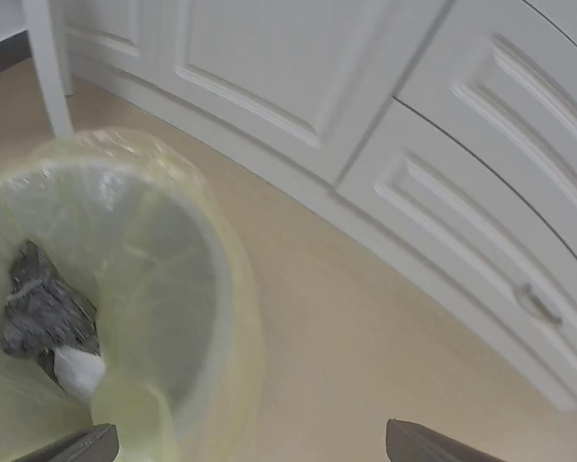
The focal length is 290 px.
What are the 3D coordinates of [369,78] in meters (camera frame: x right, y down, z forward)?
(0.106, -0.197, 0.363)

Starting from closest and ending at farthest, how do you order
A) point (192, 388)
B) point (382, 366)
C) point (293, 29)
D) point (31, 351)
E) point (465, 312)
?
1. point (192, 388)
2. point (31, 351)
3. point (293, 29)
4. point (382, 366)
5. point (465, 312)

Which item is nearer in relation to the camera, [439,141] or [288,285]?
[439,141]

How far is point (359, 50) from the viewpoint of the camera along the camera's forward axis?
345mm

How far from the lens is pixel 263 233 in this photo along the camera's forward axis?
1.662 ft

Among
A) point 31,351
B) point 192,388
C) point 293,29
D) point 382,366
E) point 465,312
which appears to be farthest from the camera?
point 465,312

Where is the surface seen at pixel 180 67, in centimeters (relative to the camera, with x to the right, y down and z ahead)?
(-18.3, -30.0, 48.0)

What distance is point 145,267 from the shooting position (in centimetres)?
19.7

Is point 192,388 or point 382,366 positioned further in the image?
point 382,366

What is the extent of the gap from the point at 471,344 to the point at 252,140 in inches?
22.86

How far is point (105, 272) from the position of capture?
21.5cm

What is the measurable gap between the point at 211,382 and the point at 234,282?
0.06 metres

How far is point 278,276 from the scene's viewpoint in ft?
1.53

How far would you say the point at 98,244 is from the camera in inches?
8.09

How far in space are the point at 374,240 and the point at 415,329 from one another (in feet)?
0.58

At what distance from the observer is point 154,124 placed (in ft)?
1.93

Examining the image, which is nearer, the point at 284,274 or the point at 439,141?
the point at 439,141

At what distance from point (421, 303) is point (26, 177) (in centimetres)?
60.6

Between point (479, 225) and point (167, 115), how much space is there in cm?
61.0

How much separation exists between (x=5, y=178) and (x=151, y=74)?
0.45 metres

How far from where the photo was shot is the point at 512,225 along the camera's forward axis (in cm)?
37.3

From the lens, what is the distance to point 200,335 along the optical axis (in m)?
0.16

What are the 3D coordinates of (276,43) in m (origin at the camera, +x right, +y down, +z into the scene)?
(-0.010, -0.265, 0.385)
